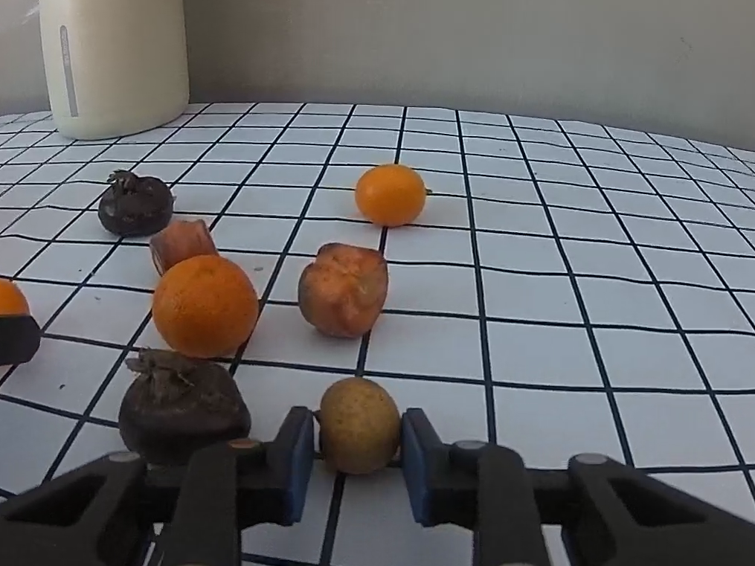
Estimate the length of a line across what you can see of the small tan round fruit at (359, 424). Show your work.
True size ≈ 2.6 cm
Endpoints: (355, 376), (364, 475)
Size in pixels = √((364 - 355)² + (475 - 376)²) = 99 px
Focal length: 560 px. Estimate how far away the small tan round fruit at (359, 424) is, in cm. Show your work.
Distance from the camera = focal length · true size / size in pixels = 560 · 2.6 / 99 = 14.7 cm
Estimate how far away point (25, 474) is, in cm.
15.3
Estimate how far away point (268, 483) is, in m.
0.093
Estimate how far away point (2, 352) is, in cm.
16.5
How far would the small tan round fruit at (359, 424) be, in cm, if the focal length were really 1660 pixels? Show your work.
Distance from the camera = focal length · true size / size in pixels = 1660 · 2.6 / 99 = 43.6 cm
